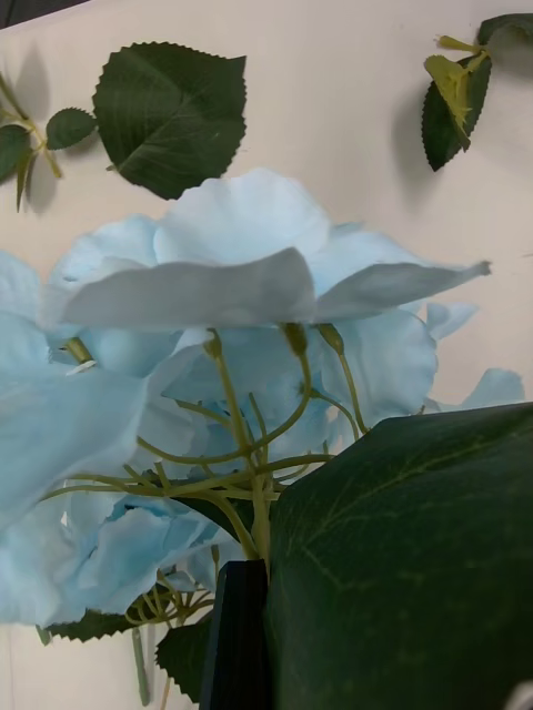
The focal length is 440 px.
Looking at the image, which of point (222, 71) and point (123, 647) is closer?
point (222, 71)

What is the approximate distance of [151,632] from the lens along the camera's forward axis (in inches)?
12.30

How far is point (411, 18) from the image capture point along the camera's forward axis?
0.243 meters

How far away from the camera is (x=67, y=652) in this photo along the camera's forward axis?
1.110 ft

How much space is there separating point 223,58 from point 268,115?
4.7cm

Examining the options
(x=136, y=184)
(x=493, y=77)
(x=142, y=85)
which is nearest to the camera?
(x=493, y=77)

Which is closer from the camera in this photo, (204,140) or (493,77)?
(493,77)

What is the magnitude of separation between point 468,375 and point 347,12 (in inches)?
8.75

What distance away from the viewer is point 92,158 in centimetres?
30.9

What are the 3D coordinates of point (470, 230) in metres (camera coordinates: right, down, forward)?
(0.115, -0.070, 0.239)

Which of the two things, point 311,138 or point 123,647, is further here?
point 123,647

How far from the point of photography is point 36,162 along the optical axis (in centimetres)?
32.4

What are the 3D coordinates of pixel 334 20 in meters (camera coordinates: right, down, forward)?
(0.044, -0.199, 0.255)

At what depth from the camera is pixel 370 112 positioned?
0.252m

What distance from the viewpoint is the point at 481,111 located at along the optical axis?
0.770 feet

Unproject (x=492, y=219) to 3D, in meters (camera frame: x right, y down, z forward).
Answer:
(0.126, -0.075, 0.235)

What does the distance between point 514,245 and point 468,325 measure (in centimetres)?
4.8

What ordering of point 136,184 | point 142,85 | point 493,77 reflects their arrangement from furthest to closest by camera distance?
1. point 136,184
2. point 142,85
3. point 493,77

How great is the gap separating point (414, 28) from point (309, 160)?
89 mm

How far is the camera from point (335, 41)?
0.838ft

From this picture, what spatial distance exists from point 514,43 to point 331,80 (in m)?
0.097

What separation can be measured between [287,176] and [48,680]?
1.383ft

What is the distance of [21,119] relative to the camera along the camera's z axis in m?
0.321
